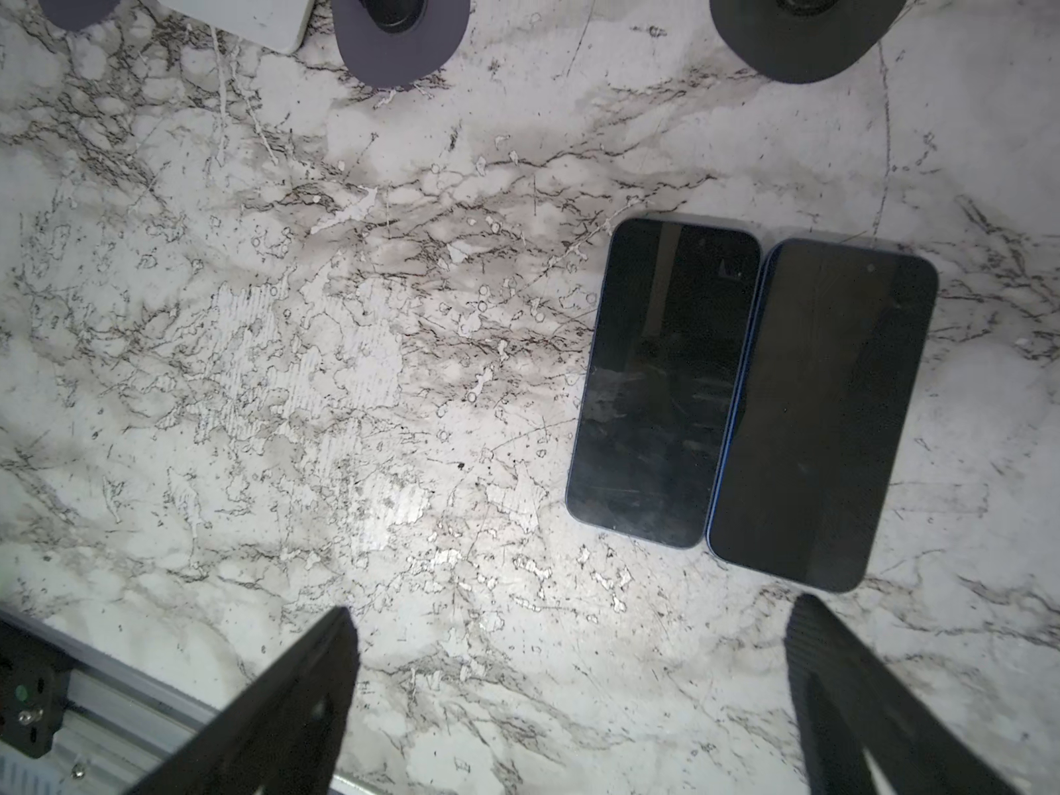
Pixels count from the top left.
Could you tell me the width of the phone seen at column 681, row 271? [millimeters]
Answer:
Just about 70 mm.
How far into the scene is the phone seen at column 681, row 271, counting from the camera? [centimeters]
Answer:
Its depth is about 21.4 cm.
